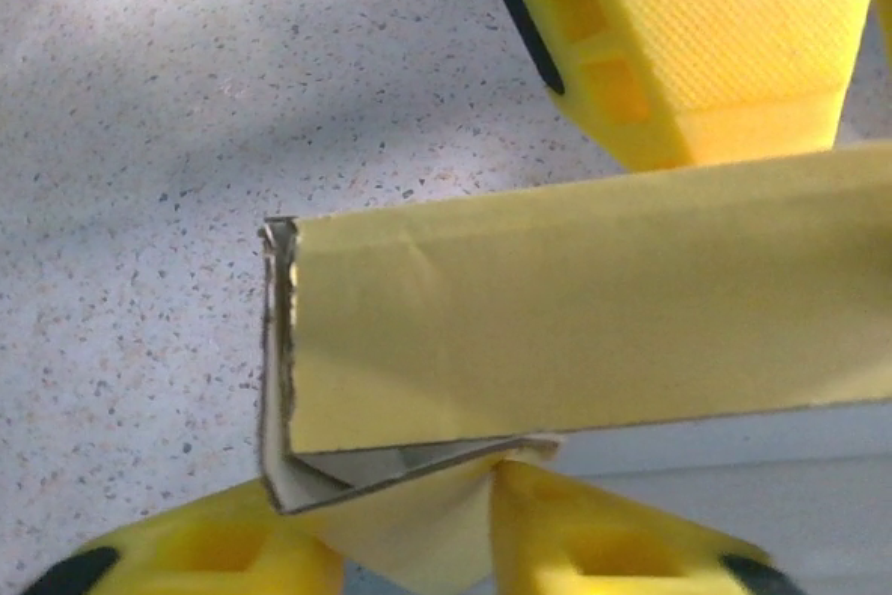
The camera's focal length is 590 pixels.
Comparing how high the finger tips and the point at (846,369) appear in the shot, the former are lower.
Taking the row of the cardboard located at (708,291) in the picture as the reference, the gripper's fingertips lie below it.
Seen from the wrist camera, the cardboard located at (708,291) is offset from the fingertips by 29 mm right.
